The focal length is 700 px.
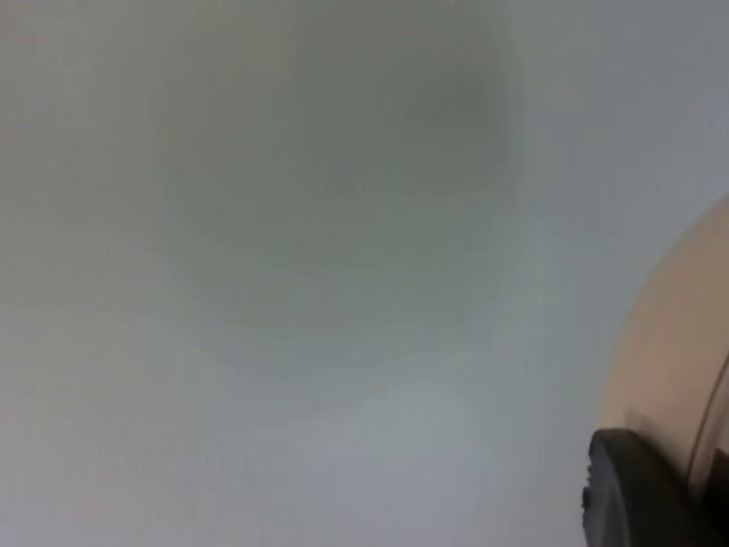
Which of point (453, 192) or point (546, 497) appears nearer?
point (453, 192)

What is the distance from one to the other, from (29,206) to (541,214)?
199 millimetres

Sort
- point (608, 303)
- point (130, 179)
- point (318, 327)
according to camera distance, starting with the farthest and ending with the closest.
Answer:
point (608, 303), point (318, 327), point (130, 179)

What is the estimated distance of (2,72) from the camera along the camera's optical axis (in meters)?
0.231

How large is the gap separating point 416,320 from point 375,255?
33 mm

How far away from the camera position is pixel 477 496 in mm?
309

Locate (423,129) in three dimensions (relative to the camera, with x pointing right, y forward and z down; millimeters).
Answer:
(22, 278, -62)

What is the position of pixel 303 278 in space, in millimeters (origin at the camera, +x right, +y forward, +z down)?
(-25, 272, -3)

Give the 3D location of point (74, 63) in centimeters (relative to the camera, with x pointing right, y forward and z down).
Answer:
(-9.9, 23.7, -7.5)

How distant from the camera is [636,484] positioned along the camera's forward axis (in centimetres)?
9.6

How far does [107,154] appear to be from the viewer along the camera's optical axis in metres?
0.244

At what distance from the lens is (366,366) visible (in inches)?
11.20

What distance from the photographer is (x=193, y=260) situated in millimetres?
258

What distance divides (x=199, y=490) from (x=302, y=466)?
0.040 m

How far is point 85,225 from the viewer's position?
0.245m

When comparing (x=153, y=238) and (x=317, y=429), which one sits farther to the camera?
(x=317, y=429)

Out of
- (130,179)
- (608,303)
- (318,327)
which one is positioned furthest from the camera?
(608,303)

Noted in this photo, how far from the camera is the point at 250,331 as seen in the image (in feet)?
0.879

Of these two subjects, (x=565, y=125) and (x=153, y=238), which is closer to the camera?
(x=153, y=238)

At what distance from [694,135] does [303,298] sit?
0.193m

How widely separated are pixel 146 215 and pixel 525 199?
0.154 m

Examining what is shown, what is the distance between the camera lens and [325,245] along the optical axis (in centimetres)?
27.2

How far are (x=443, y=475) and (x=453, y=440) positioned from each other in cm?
1.6
